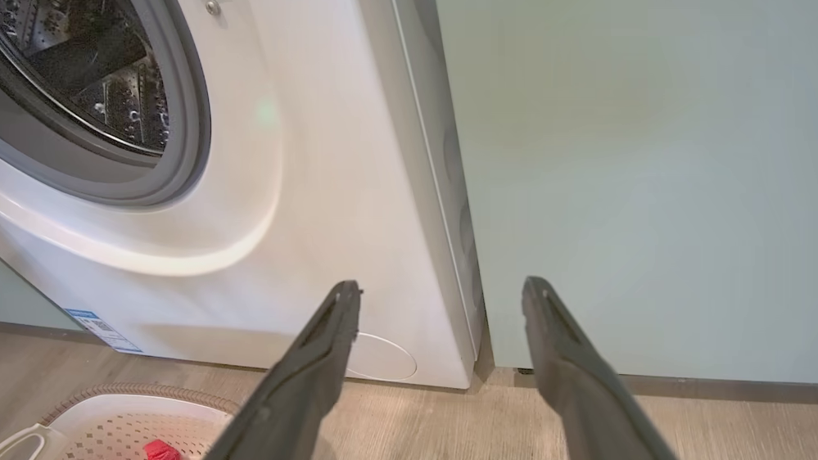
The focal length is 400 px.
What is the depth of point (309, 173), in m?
0.294
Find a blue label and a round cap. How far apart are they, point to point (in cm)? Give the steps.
Blue label: pixel (97, 327), depth ≈ 60.0 cm
Round cap: pixel (380, 357), depth ≈ 47.2 cm
Offset in the image plane ≈ 45.7 cm
Depth offset = 60.0 - 47.2 = 12.8 cm
Straight-line distance = √(offset in the image plane² + depth offset²) = √(45.7² + 12.8²) = 47.5 cm
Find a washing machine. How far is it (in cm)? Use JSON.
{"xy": [308, 177], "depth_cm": 29.6}
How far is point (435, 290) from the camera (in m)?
0.361
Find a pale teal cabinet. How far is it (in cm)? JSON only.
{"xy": [692, 135], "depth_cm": 22.9}
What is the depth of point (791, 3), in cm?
17.9
